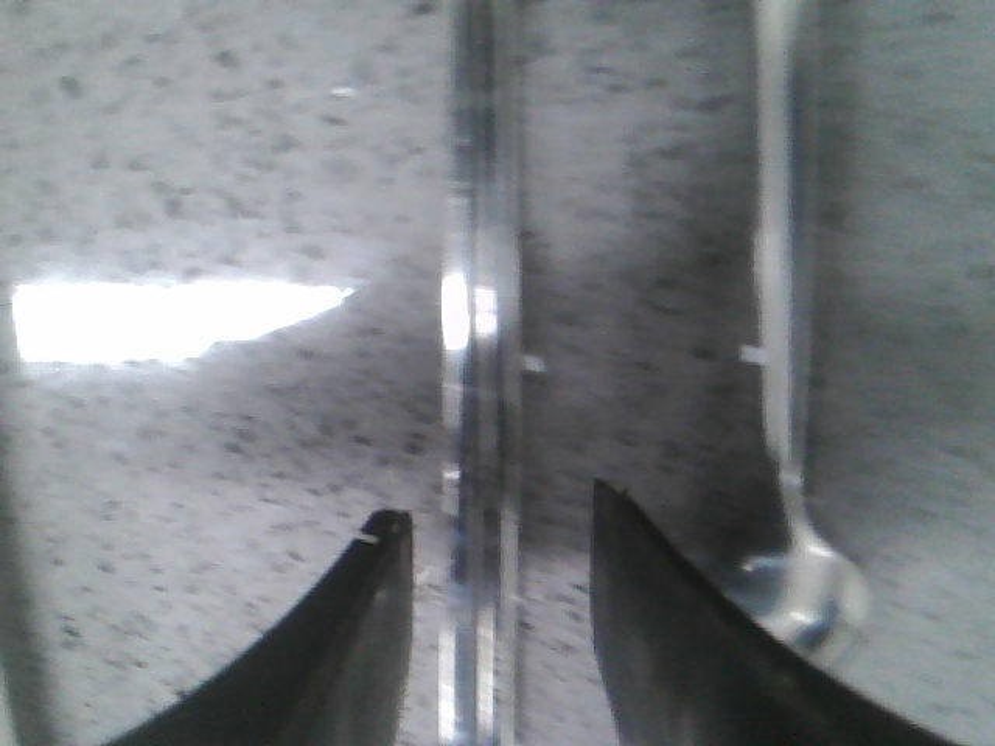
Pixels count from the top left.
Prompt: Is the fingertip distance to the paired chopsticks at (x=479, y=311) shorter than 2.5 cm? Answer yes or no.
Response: no

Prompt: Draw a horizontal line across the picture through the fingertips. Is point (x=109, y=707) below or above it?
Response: In the picture, point (x=109, y=707) is below the fingertips.

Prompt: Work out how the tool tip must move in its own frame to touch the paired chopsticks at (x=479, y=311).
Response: It's 0.5 cm to the left, 3.1 cm up and 2.9 cm forward.

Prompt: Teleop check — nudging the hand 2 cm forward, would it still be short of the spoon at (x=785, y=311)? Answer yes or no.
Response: yes

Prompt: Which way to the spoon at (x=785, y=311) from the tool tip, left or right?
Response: It's right for the spoon at (x=785, y=311).

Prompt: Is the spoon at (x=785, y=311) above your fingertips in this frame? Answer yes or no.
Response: Yes.

